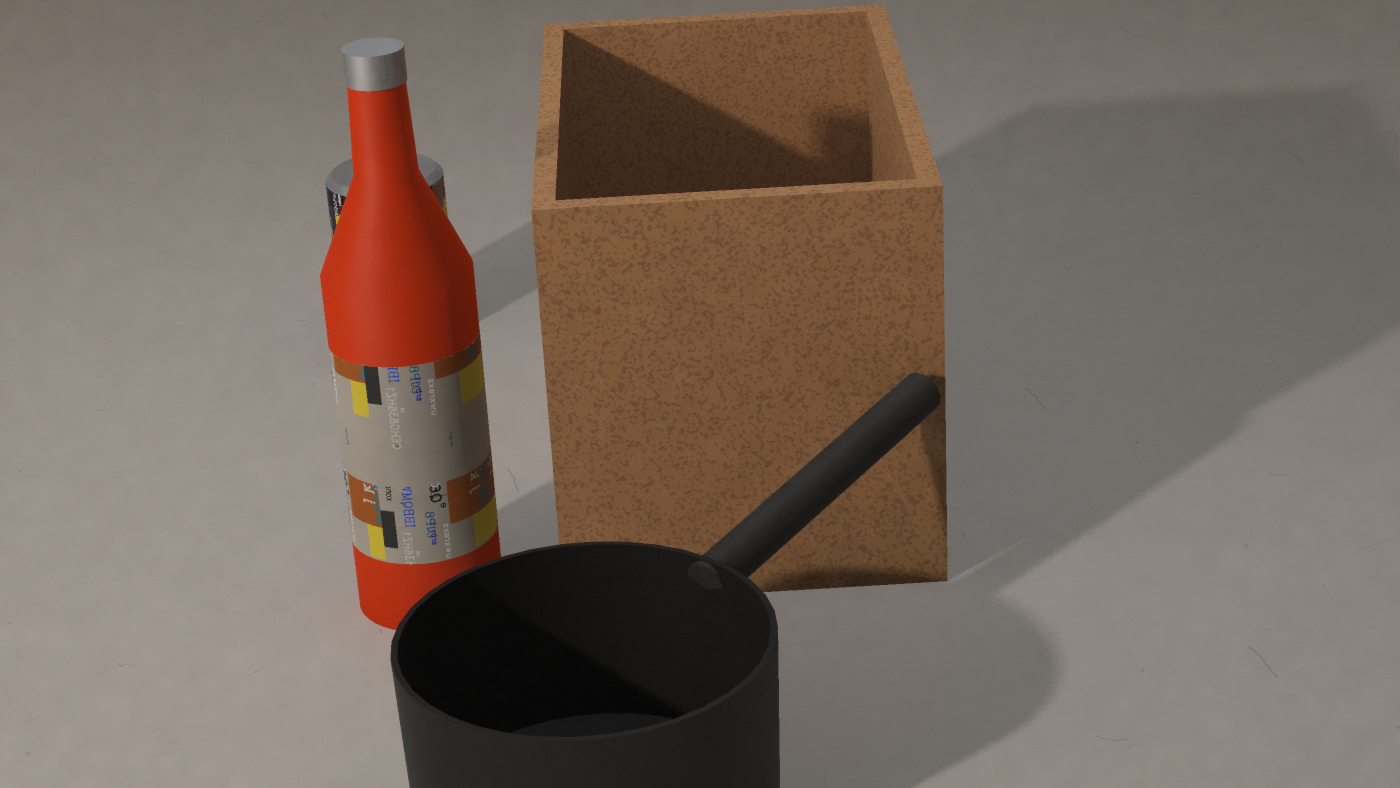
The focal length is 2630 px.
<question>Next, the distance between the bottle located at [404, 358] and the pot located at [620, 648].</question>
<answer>about 0.6 ft</answer>
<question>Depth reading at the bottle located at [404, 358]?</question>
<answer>about 4.2 ft</answer>
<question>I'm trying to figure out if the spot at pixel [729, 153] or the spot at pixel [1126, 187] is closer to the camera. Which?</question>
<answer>the spot at pixel [729, 153]</answer>
